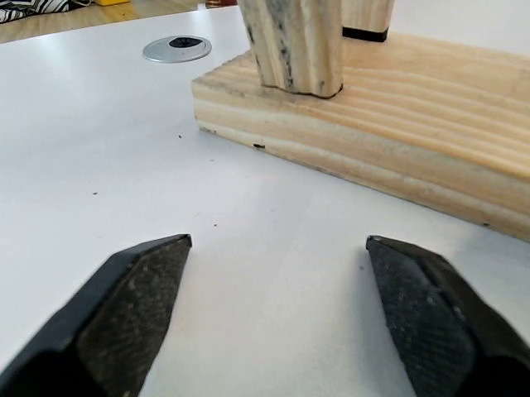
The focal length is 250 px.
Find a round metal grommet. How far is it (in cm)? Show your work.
Position in the image: (175, 50)
Edge pixels: (142, 49), (210, 49)
Size in the image = 210 - 142 = 68 px
Physical size: about 6.5 cm
Depth = focal length * physical size / size in the image = 250 * 6.5 / 68 = 23.9 cm
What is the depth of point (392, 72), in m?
0.14
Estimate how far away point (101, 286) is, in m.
0.06
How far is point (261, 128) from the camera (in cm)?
13.8
